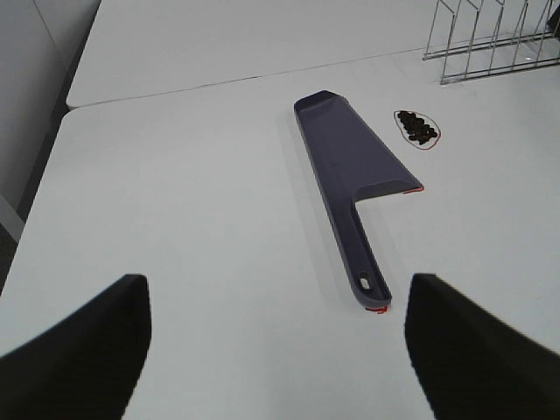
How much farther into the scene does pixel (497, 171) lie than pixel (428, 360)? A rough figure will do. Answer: 0.38 meters
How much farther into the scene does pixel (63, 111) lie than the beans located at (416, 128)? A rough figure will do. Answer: 0.23 meters
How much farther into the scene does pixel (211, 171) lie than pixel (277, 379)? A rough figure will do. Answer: 0.18 meters
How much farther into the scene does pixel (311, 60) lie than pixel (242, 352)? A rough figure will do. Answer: 0.31 meters
